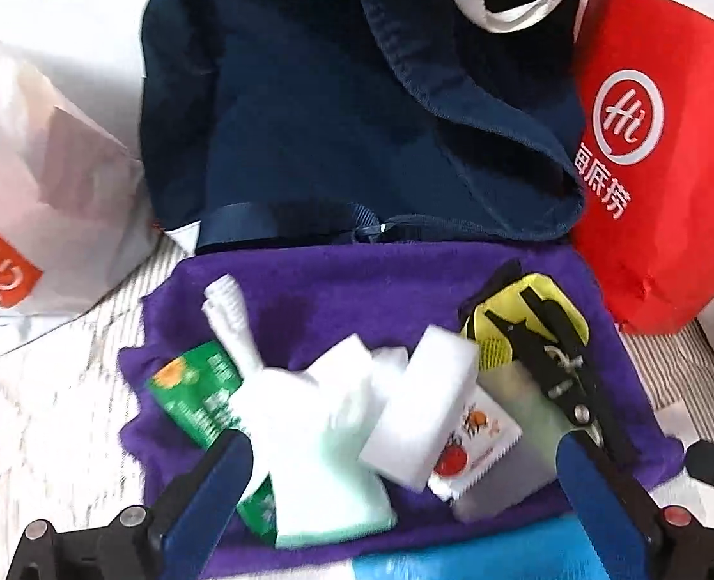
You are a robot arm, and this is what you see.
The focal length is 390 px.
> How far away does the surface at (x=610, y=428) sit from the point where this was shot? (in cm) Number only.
20.9
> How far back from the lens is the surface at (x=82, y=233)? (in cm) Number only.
24.5
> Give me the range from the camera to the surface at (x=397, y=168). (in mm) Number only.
325
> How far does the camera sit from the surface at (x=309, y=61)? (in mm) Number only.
266
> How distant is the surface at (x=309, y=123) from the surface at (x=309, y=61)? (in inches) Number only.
2.1
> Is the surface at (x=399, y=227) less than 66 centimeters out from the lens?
yes
